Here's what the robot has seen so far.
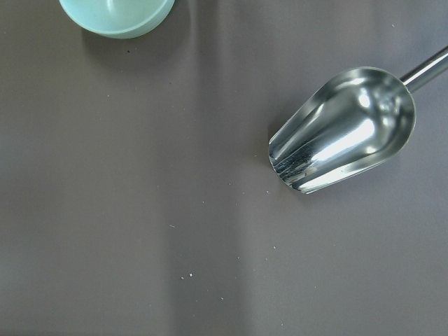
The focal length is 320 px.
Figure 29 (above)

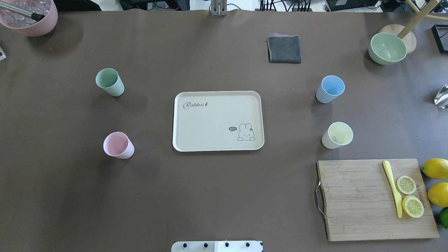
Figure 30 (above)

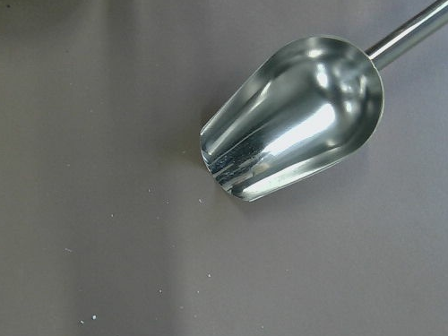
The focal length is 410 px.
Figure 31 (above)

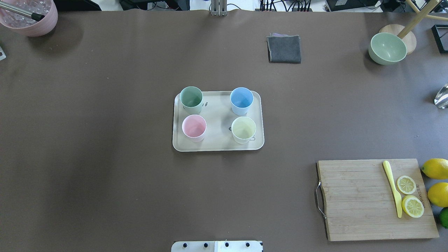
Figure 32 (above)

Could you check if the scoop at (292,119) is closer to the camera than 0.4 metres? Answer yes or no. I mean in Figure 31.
yes
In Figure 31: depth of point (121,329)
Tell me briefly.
I'd estimate 0.343 metres.
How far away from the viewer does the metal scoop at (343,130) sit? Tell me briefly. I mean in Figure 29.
The metal scoop at (343,130) sits about 0.331 metres away.
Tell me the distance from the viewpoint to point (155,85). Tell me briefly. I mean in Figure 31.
Point (155,85) sits about 0.353 metres away.
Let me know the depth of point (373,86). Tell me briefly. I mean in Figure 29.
Roughly 0.323 metres.
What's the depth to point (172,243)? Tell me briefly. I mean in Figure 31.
The camera is 0.346 metres from point (172,243).
